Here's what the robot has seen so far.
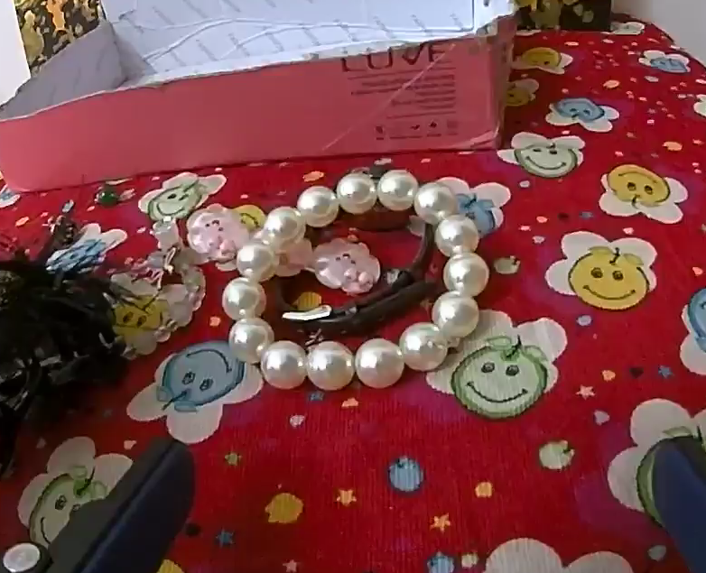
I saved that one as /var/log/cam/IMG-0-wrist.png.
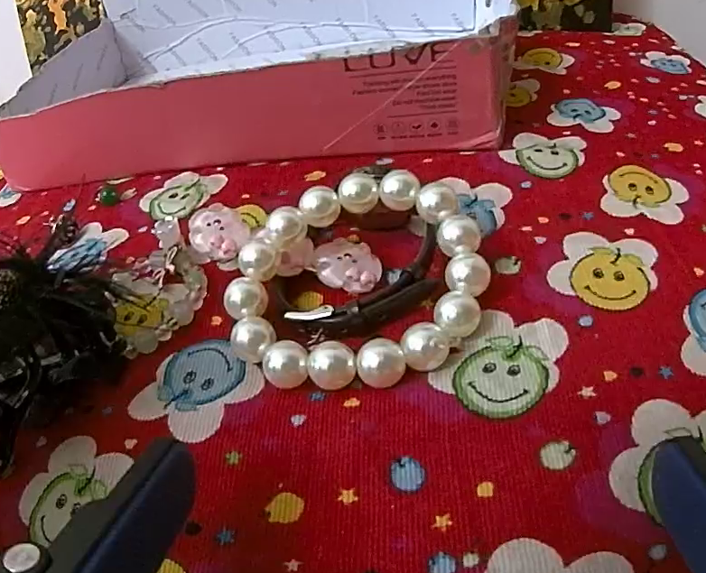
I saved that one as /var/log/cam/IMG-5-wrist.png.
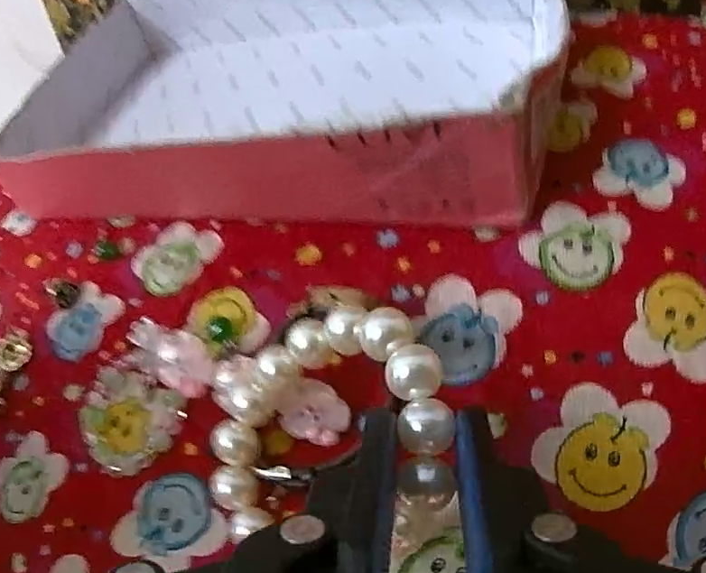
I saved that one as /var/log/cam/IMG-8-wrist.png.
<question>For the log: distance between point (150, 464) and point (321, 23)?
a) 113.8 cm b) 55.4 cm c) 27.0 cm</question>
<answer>c</answer>
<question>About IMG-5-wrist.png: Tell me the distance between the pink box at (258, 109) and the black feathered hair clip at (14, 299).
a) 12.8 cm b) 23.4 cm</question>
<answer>a</answer>
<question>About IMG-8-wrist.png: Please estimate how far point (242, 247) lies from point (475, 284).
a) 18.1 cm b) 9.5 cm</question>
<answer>b</answer>
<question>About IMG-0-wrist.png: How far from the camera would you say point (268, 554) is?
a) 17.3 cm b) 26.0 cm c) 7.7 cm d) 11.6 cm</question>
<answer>d</answer>
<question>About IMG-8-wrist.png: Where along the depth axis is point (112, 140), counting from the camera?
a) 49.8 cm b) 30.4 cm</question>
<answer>b</answer>
